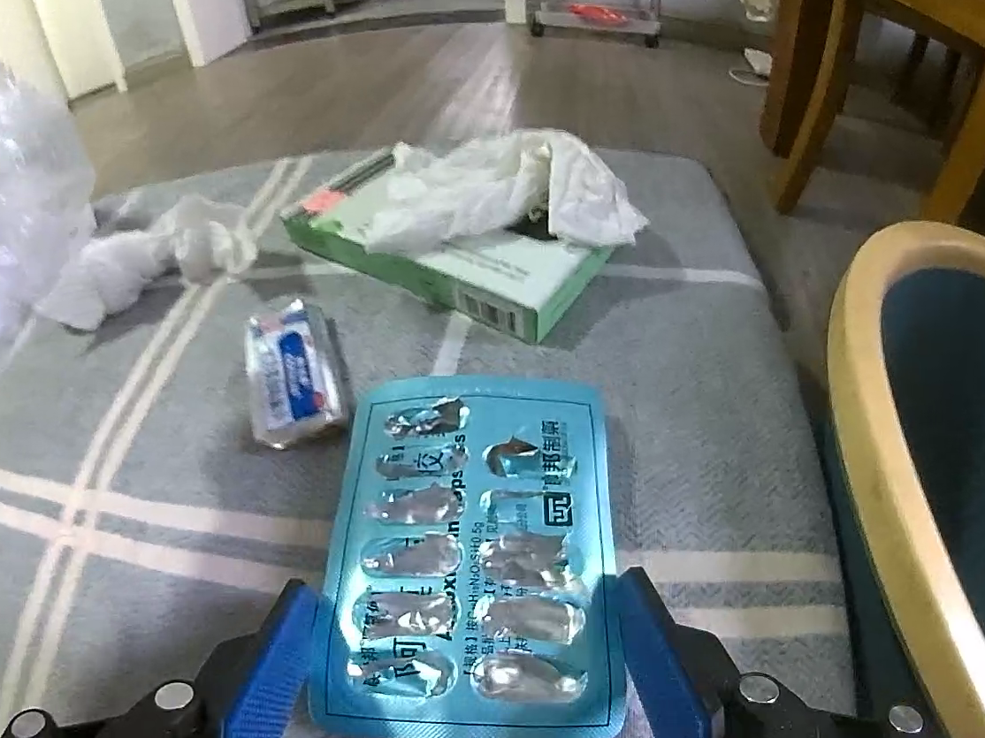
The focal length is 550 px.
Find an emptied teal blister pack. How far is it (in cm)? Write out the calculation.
Position in the image: (469, 554)
Edge pixels: (328, 557), (615, 563)
Span in the image = sqrt((615 - 328)**2 + (563 - 557)**2) = 287 px
Physical span ~ 6.8 cm
Depth = focal length * physical span / span in the image = 550 * 6.8 / 287 = 13.0 cm
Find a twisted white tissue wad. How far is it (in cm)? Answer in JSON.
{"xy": [133, 271], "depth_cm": 21.1}
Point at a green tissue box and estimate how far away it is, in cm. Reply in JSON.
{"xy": [469, 280], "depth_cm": 18.4}
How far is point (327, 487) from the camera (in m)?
0.160
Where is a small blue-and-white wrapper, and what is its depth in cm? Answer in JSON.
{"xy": [296, 382], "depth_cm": 16.8}
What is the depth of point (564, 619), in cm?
11.3
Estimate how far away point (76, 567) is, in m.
0.150
